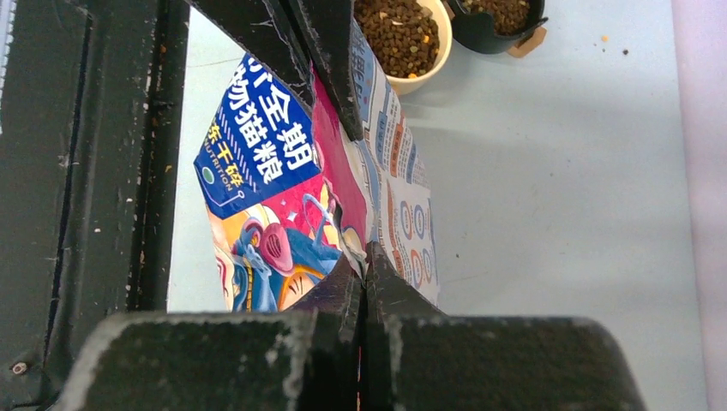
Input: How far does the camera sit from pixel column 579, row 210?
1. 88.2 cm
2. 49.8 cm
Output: 2
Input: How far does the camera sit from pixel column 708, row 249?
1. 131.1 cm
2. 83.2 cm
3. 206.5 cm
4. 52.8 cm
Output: 4
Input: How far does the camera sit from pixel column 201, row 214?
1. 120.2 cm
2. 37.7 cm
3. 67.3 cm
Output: 2
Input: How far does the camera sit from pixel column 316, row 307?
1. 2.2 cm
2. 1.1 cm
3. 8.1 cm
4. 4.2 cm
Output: 3
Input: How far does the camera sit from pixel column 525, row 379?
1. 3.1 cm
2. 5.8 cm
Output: 1
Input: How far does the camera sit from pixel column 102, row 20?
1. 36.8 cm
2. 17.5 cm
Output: 1
